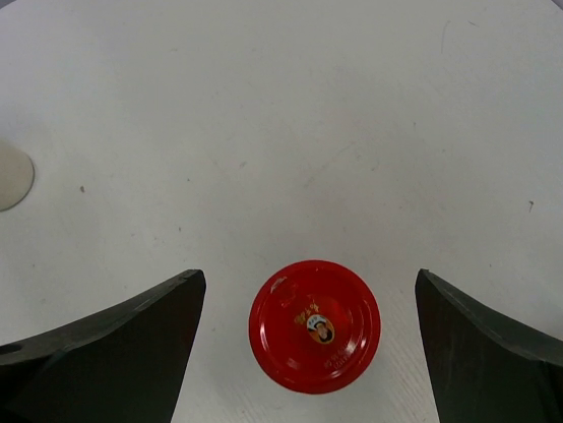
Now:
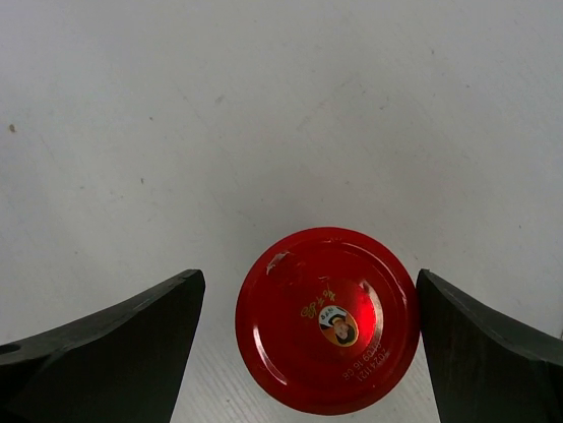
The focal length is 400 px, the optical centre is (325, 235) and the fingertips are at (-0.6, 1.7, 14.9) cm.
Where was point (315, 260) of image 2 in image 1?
[305, 283]
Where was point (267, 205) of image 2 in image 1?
[280, 248]
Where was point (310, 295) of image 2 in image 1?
[301, 307]
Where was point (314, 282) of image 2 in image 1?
[304, 298]
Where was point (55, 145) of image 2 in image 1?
[113, 202]
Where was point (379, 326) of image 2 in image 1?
[350, 330]
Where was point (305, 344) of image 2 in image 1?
[296, 342]
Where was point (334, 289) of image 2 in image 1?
[318, 303]
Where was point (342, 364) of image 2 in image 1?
[323, 356]
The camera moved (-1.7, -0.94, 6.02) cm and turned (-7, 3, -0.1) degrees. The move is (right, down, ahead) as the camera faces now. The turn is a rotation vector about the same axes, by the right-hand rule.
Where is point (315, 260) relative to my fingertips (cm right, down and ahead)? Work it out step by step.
Same point in image 1: (305, 283)
Lens distortion: small
Without the rotation = (305, 283) rotated by (7, -3, 0.1) degrees = (284, 234)
Shift in x = 284 - 315 = -31 px
Pixels from centre = 284 - 325 = -41 px
Depth = (focal length * move right - pixels from centre * move ahead) / shift = (400 * (-1.7) - (-41) * 6.02) / (-31) = (-680 - (-246.82)) / (-31) = -433.18 / (-31) = 14.0 cm
Right of the camera = (x - centre x) * depth / focal length = (315 - 325) * 14.0 / 400 = -0.3 cm
Down from the camera = (y - centre y) * depth / focal length = (260 - 235) * 14.0 / 400 = 0.9 cm
From the fingertips = (right, down, depth) - fingertips = (-0.3, 0.9, 14.0) - (-0.6, 1.7, 14.9) = (0.3, -0.8, -0.9) cm
Would closing now pinch that exact spot? maybe
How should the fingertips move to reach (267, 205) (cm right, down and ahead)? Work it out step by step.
Same point in image 1: (280, 248)
Lens distortion: small
Without the rotation = (280, 248) rotated by (7, -3, 0.1) degrees = (258, 199)
Shift in x = 258 - 267 = -9 px, too small to triangulate
Depth: about 28.2 cm
Right of the camera = (x - centre x) * depth / focal length = (267 - 325) * 28.2 / 400 = -4.1 cm
Down from the camera = (y - centre y) * depth / focal length = (205 - 235) * 28.2 / 400 = -2.1 cm
From the fingertips = (right, down, depth) - fingertips = (-4.1, -2.1, 28.2) - (-0.6, 1.7, 14.9) = (-3.5, -3.8, 13.3) cm
Would closing now pinch that exact spot? no
